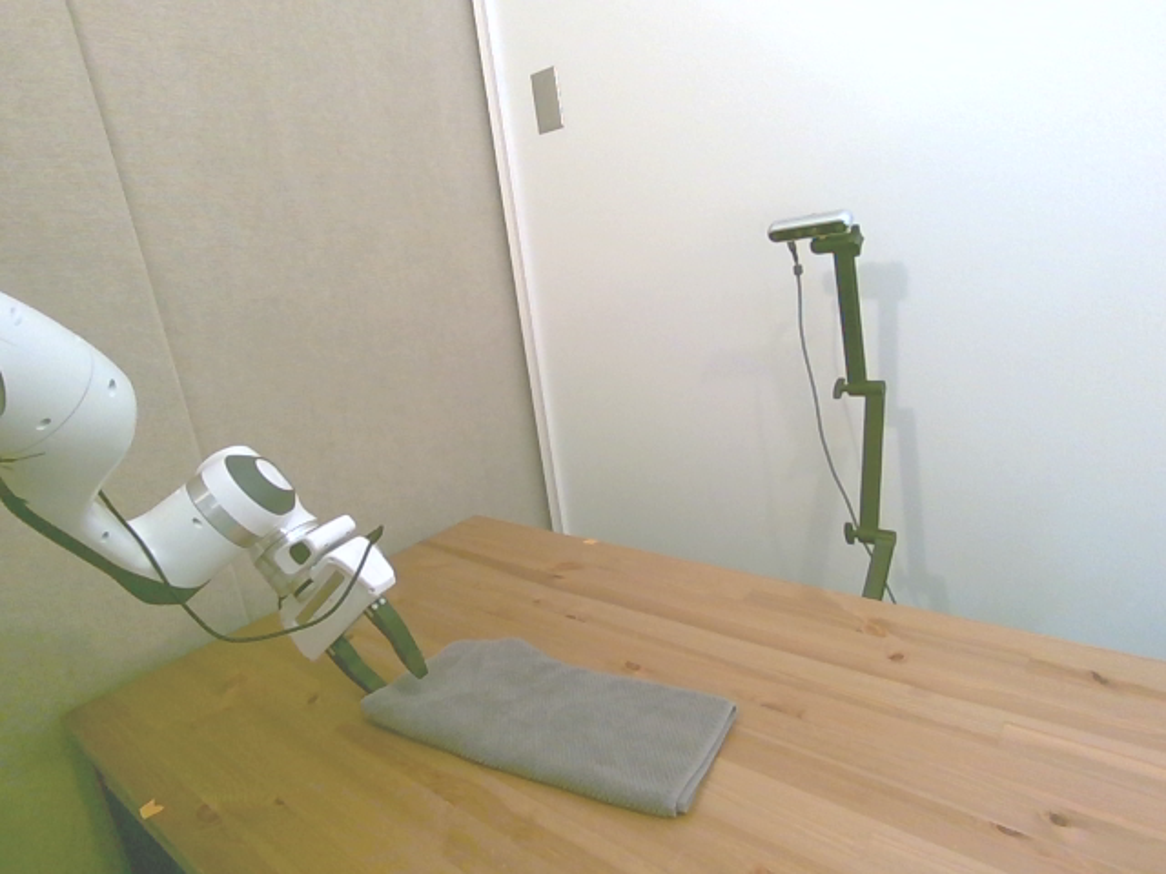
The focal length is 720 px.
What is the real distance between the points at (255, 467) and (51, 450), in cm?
23.5
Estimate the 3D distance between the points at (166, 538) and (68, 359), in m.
0.257
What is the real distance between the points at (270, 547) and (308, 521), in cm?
5.1
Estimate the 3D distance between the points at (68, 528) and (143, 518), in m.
0.123
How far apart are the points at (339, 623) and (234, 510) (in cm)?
18.8
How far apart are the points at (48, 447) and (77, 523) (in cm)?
11.8
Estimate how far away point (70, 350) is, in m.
0.535
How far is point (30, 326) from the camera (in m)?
0.507
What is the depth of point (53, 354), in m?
0.519
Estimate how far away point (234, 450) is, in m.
0.845
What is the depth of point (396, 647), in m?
0.815
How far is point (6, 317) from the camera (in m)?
0.492
